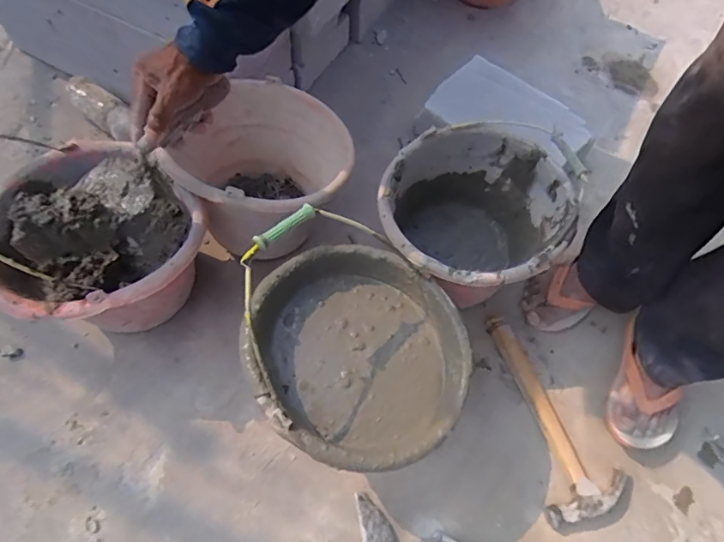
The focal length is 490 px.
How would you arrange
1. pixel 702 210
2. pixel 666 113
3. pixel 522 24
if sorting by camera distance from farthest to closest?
pixel 522 24 > pixel 702 210 > pixel 666 113

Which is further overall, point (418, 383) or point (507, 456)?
point (507, 456)

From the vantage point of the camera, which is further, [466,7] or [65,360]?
[466,7]

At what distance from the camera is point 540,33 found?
1225 millimetres

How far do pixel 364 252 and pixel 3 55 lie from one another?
104.0cm

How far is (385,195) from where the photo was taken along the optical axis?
2.339 feet

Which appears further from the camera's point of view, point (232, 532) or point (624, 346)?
point (624, 346)

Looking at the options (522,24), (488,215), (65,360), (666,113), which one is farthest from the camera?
(522,24)

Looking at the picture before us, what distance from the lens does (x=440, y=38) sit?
1209 mm

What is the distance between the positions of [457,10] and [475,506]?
113.3cm

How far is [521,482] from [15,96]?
1231 mm

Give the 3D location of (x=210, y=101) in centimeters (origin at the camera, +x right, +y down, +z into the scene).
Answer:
(-17.9, -20.0, 58.3)

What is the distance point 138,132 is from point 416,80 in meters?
0.738

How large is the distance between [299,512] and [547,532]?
351mm

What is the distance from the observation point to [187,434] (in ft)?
2.417

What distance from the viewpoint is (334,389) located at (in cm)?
63.2

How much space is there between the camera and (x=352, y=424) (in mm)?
614

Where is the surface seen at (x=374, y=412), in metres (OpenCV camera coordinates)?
(0.016, 0.178, 0.623)

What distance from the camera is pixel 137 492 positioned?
703mm

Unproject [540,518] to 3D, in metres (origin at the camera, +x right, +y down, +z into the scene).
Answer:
(0.255, 0.352, 0.703)

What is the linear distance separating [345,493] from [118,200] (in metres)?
0.501

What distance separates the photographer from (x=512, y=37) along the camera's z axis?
47.72 inches

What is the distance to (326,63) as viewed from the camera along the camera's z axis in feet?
3.630
